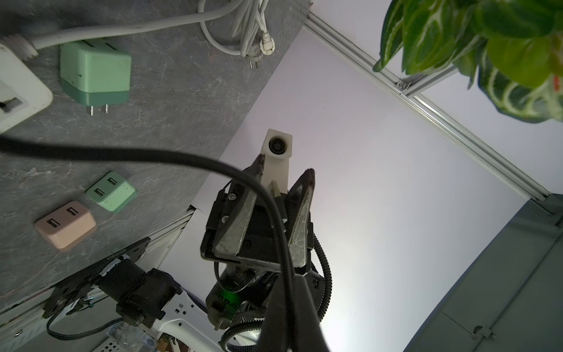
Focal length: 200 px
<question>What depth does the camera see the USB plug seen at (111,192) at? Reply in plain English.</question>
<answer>Measured from the camera, the USB plug seen at (111,192) is 25.7 cm away.</answer>
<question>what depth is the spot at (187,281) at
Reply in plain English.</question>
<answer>In camera coordinates, the spot at (187,281) has a depth of 75.6 cm.</answer>
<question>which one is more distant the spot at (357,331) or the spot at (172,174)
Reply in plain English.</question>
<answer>Measured from the camera, the farther of the spot at (357,331) and the spot at (172,174) is the spot at (357,331).</answer>
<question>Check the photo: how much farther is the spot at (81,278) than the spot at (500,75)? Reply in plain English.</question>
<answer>The depth gap between the spot at (500,75) and the farther spot at (81,278) is 23.1 cm.</answer>
